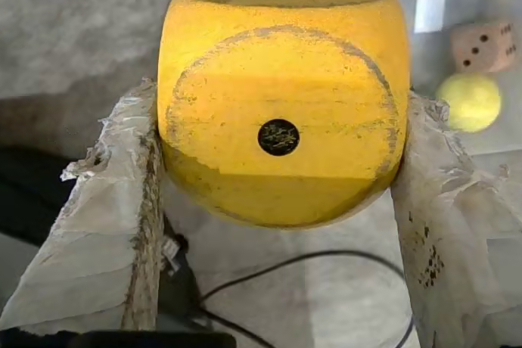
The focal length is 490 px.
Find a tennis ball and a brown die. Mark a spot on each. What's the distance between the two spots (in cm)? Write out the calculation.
Tennis ball: pixel (469, 100), depth ≈ 51.6 cm
Brown die: pixel (483, 45), depth ≈ 49.3 cm
Gap in the image plane ≈ 5.5 cm
Depth gap = 51.6 - 49.3 = 2.3 cm
Total distance = √(gap in the image plane² + depth gap²) = √(5.5² + 2.3²) = 6.0 cm
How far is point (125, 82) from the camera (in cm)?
55.3
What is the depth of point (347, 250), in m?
0.662
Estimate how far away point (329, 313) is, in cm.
70.9
